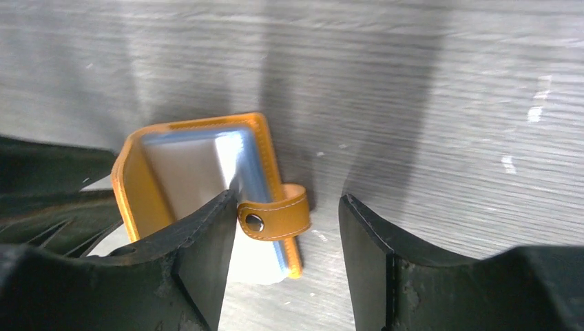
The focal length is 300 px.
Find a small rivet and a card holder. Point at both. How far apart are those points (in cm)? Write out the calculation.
Small rivet: at (254, 222), depth ≈ 14.6 cm
Card holder: at (187, 158), depth ≈ 14.8 cm
Offset across the image ≈ 4.6 cm
Depth offset = 14.8 - 14.6 = 0.2 cm
Straight-line distance = √(offset across the image² + depth offset²) = √(4.6² + 0.2²) = 4.6 cm
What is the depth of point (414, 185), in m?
0.136
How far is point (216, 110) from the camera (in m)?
0.152
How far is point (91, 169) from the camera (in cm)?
17.7
